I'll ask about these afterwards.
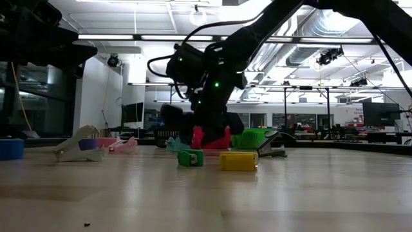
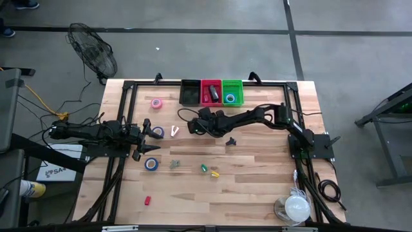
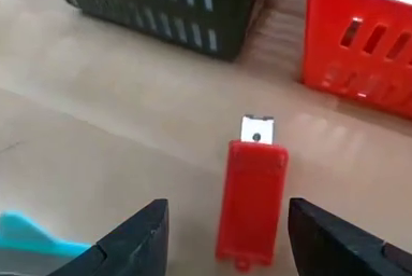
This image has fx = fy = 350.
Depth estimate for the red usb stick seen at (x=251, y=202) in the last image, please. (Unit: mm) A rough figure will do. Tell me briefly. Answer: Close to 99 mm.
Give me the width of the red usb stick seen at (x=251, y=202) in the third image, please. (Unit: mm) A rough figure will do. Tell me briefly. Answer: Approximately 16 mm.
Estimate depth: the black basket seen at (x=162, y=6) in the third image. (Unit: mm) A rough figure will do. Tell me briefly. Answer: Estimated at 131 mm.
